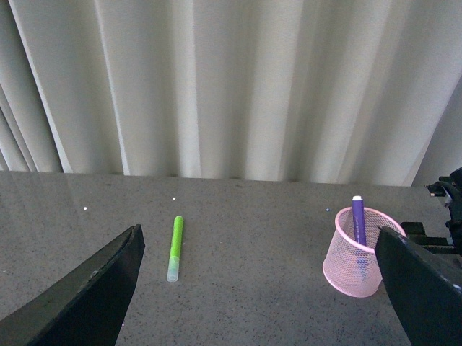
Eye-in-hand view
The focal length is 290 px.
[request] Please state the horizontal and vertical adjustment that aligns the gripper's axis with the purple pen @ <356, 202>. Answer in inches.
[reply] In the tool frame, pointing the fingers straight at the purple pen @ <356, 202> calls for a shift of 6.6 in to the right and 6.4 in down.
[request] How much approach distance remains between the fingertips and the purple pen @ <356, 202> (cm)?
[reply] About 25.1 cm.
